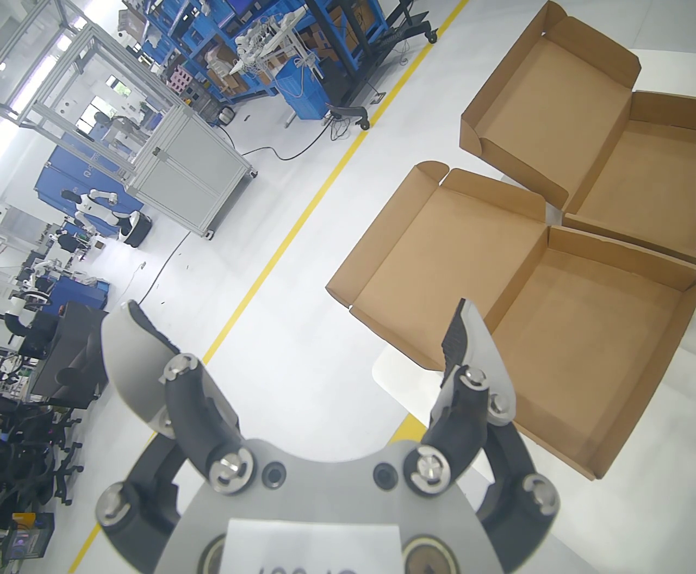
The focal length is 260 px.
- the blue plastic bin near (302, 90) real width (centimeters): 55.9
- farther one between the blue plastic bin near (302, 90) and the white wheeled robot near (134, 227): white wheeled robot
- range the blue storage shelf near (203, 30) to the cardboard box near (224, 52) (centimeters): 45.7
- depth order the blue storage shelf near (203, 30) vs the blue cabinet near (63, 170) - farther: blue cabinet
